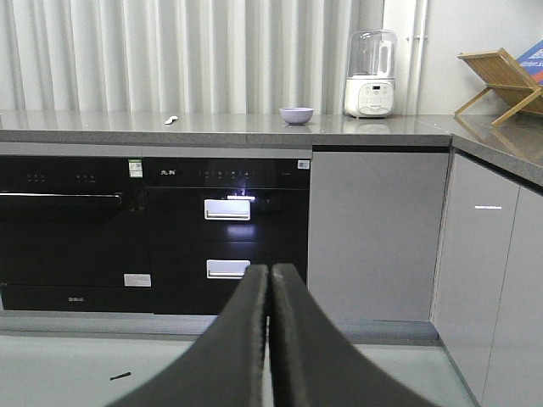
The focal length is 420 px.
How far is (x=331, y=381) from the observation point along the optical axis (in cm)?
6.5

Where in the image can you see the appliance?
(371,75)

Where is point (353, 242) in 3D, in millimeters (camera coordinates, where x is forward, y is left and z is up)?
(1545, -301, -193)

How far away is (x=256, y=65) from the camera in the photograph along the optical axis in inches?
78.97

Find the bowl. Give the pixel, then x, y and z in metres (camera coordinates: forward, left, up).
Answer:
(297, 115), at (1.584, -0.099, 0.281)

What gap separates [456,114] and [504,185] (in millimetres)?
980

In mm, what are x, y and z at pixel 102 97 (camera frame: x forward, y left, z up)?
(2103, 835, 463)

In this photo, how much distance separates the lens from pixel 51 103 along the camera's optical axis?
2114 mm

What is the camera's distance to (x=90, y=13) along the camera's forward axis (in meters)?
1.99

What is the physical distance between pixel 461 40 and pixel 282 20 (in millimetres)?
807

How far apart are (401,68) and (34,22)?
1.73 meters

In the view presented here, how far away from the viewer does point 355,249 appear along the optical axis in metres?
1.55

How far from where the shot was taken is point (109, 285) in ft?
5.34

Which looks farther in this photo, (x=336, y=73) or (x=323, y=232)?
(x=336, y=73)

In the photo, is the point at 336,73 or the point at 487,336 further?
the point at 336,73

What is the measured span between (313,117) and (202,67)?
0.60 meters

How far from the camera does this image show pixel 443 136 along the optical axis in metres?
1.41

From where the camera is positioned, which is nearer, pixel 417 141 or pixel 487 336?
pixel 487 336

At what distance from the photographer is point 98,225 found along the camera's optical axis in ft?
5.09

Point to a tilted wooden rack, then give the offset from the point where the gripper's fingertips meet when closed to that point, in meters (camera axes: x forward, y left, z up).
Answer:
(501, 80), offset (1.595, -0.927, 0.472)

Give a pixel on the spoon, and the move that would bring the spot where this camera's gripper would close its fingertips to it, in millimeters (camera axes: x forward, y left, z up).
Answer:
(170, 120), offset (1544, 397, 304)
